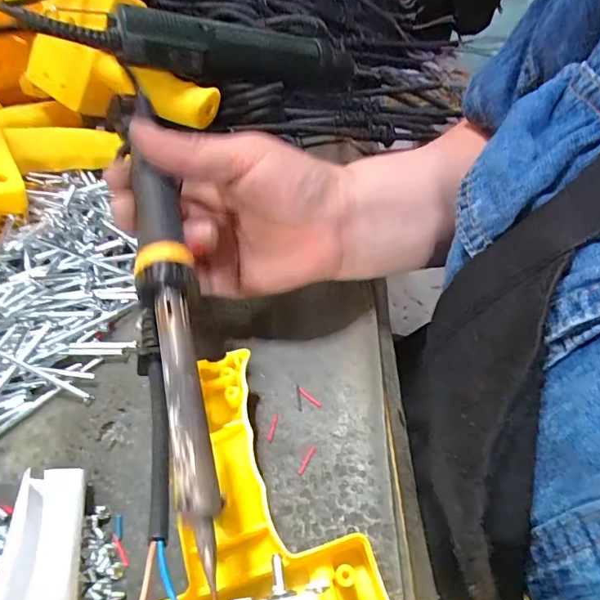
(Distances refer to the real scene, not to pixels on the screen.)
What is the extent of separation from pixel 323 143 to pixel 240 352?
250 millimetres

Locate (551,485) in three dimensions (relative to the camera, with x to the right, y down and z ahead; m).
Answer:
(0.079, 0.058, 0.144)

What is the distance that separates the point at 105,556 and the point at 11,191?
0.225 m

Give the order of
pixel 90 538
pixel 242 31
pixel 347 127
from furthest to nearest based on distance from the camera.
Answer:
1. pixel 347 127
2. pixel 242 31
3. pixel 90 538

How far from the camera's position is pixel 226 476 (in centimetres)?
20.2

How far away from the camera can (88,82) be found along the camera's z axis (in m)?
0.375

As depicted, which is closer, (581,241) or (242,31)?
(581,241)

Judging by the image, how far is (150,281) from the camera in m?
0.175

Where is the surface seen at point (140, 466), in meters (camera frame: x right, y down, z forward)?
(-0.077, 0.080, 0.216)

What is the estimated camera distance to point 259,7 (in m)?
0.459

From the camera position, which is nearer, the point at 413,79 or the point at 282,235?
the point at 282,235

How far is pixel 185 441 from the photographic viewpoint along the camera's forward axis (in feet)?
0.453

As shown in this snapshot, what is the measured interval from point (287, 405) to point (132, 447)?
80 mm

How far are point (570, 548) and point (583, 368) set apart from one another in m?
0.053

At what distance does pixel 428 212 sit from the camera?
0.883 ft

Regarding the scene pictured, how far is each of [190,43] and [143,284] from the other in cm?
25.1

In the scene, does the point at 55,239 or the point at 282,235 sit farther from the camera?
the point at 55,239

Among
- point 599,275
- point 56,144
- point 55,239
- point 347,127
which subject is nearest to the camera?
point 599,275

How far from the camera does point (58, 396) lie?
249 mm

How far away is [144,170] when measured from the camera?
0.689ft

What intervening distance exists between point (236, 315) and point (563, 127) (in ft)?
0.609

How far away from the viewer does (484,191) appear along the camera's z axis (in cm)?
18.7

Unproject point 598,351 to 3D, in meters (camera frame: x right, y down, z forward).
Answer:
(0.087, 0.015, 0.135)
